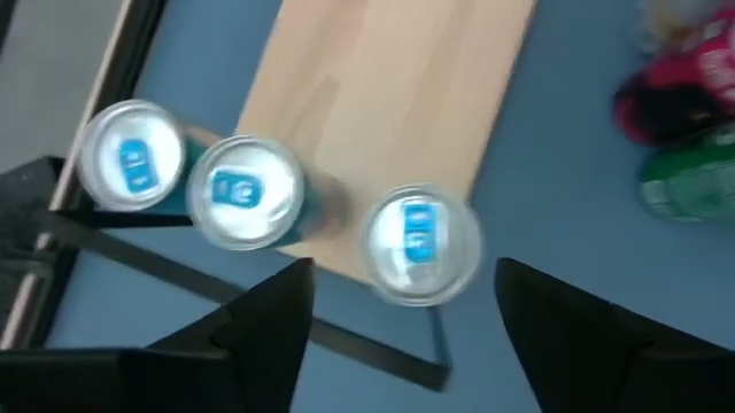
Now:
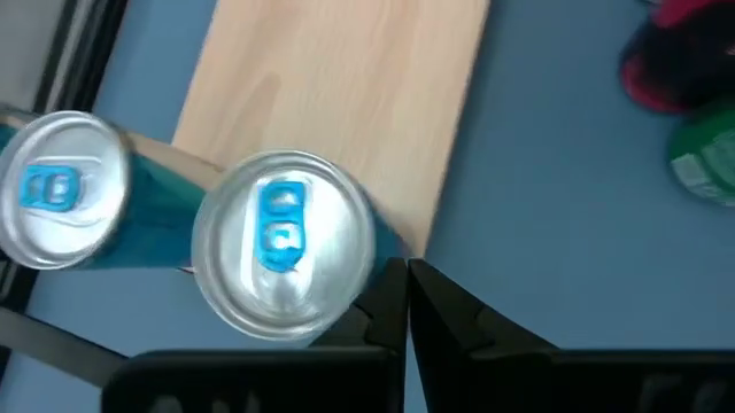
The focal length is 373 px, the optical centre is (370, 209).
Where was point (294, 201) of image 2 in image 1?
[426, 218]
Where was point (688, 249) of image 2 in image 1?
[644, 252]
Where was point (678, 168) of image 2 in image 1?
[646, 189]
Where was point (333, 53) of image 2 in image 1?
[387, 65]
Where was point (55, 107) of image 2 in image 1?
[108, 75]
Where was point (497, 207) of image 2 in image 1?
[506, 206]
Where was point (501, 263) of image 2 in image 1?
[504, 251]
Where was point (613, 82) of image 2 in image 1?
[608, 114]
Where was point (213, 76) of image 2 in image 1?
[277, 71]
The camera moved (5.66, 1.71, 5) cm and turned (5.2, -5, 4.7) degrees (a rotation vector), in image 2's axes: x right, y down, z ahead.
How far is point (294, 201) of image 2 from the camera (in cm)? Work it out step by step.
Same point in image 1: (426, 218)
Lens distortion: small
With the camera's turn undone = (426, 218) rotated by (-5.2, 5, -4.7) degrees = (462, 246)
Disparity in x = 462 − 294 = 168 px
Pixels from centre = 462 − 370 = 92 px
Depth = (focal length × move right − pixels from centre × move ahead) / disparity = (373 × 5.66 − 92 × 5) / 168 = (2111.18 − 460) / 168 = 1651.18 / 168 = 9.8 cm
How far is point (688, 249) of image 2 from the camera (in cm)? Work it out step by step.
Same point in image 1: (644, 252)
Lens distortion: small
With the camera's turn undone = (644, 252) rotated by (-5.2, 5, -4.7) degrees = (706, 265)
Disparity in x = 706 − 688 = 18 px
Pixels from centre = 706 − 370 = 336 px
Depth = (focal length × move right − pixels from centre × move ahead) / disparity = (373 × 5.66 − 336 × 5) / 18 = (2111.18 − 1680) / 18 = 431.18 / 18 = 24.0 cm
